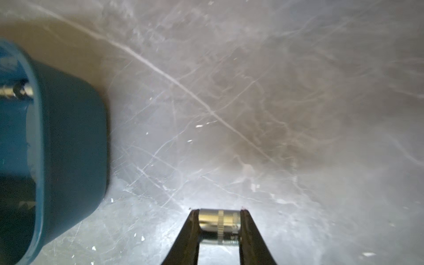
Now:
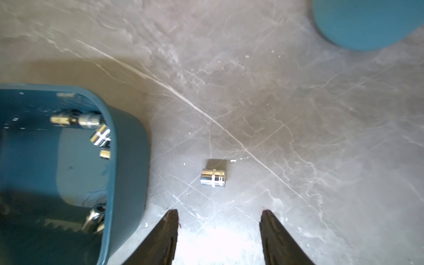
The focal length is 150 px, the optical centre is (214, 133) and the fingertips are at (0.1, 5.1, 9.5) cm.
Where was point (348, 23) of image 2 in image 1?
out of view
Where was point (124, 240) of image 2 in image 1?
[82, 216]
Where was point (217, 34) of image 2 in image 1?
out of view
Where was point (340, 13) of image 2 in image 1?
out of view
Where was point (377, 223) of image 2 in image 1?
[355, 185]
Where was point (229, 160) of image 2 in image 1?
[195, 126]
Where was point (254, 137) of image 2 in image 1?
[221, 97]
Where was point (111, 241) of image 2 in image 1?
[49, 212]
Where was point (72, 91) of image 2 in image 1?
out of view
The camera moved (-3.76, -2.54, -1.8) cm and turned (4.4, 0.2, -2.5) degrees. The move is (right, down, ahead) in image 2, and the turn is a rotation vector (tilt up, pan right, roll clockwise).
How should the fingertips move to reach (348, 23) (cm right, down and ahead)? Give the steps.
Same point in image 1: out of view, so can't triangulate
Estimated depth ≈ 13.6 cm
Right of the camera ≈ 12.2 cm
Down from the camera ≈ -9.4 cm
From the fingertips = (right, down, depth) - fingertips = (12.2, -9.4, 13.6) - (0.1, 5.1, 9.5) = (12.1, -14.5, 4.1) cm
Between the fingers? no
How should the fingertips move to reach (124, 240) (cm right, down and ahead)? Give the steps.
Same point in image 1: (82, 216)
Lens distortion: small
With the camera's turn undone = (82, 216) rotated by (-4.4, -0.2, 2.5) degrees = (71, 226)
Disparity in x = 71 - 124 = -53 px
Pixels from centre = 71 - 214 = -143 px
Depth = (focal length · move right - pixels from centre · move ahead) / disparity = (150 · (-3.76) - (-143) · (-1.8)) / (-53) = (-564 - 257.4) / (-53) = -821.4 / (-53) = 15.5 cm
Right of the camera ≈ -9.4 cm
Down from the camera ≈ 10.4 cm
From the fingertips = (right, down, depth) - fingertips = (-9.4, 10.4, 15.5) - (0.1, 5.1, 9.5) = (-9.5, 5.3, 6.0) cm
Between the fingers? no
